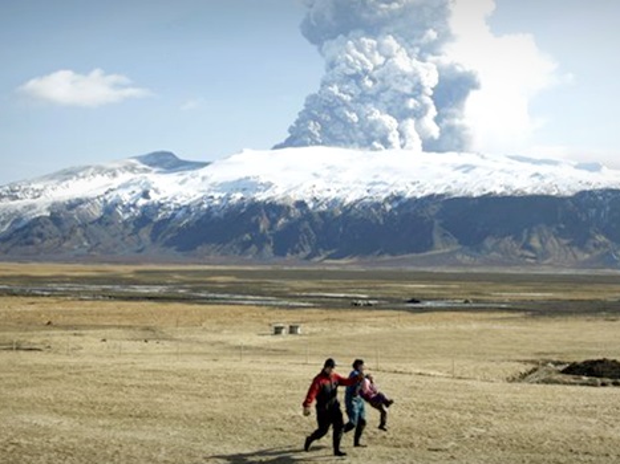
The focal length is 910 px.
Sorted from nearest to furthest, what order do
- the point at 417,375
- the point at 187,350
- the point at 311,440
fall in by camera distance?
the point at 311,440
the point at 417,375
the point at 187,350

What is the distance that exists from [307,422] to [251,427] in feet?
5.65

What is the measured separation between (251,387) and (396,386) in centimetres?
533

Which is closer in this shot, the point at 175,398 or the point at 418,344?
the point at 175,398

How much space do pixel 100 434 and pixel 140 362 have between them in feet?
57.0

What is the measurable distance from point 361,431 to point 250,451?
275cm

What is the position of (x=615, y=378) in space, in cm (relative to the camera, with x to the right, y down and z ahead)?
(1281, 616, 3774)

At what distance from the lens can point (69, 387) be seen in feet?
106

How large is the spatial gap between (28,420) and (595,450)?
1534 centimetres

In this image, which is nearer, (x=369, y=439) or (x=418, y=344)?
(x=369, y=439)

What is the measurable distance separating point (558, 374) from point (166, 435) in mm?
21665

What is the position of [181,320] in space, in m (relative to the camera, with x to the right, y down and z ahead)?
(-10.01, 6.87, 70.94)

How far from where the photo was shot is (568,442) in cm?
2279

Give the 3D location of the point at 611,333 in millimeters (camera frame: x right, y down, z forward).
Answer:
(20769, 7003, 62025)

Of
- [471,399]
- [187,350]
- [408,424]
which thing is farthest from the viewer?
[187,350]

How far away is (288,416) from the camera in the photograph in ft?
87.7

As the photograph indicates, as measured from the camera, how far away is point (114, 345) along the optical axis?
169ft

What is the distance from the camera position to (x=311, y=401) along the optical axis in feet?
66.5

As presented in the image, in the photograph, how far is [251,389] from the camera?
32.3 m

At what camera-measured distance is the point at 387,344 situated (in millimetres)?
55045

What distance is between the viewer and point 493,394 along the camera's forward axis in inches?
1236

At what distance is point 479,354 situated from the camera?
49.0 meters

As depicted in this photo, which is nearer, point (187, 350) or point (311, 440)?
point (311, 440)
